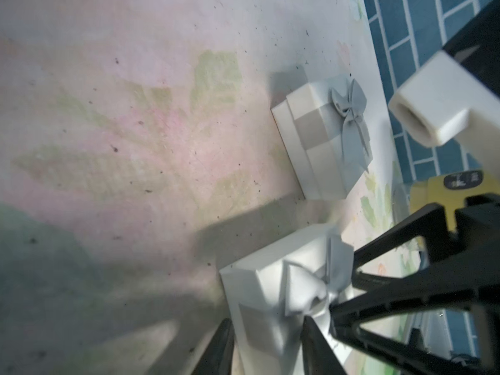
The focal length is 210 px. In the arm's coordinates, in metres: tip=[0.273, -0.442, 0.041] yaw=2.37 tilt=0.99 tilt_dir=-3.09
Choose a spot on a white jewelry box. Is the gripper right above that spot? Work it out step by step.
White jewelry box: pixel (259, 312)
Where the gripper would land: (267, 320)
Offset right in the picture ≈ -0.006 m
Offset up in the picture ≈ 0.004 m
Picture right, in the arm's axes = (cos(yaw), sin(yaw)) = (cos(2.37), sin(2.37)) = (-0.717, 0.697)
Picture up, in the arm's axes = (-sin(yaw), cos(yaw)) = (-0.697, -0.717)
Move = offset right × picture right + offset up × picture up = -0.006 × (-0.717, 0.697) + 0.004 × (-0.697, -0.717) = (0.002, -0.007) m
New position = tip + move = (0.273, -0.442) + (0.002, -0.007) = (0.275, -0.449) m
Length of the move = √(0.002² + (-0.007)²) = 0.007 m
Lined up (within 0.02 m)? 0.007 < 0.02, so yes
